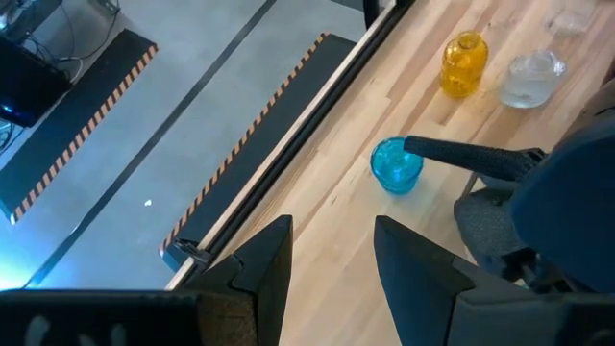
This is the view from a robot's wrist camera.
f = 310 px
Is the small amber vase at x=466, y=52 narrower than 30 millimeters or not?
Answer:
no
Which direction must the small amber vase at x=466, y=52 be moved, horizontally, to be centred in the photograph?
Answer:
left
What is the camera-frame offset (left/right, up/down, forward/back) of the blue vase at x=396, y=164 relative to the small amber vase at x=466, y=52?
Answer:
left: 108 millimeters, down: 160 millimeters, back: 29 millimeters
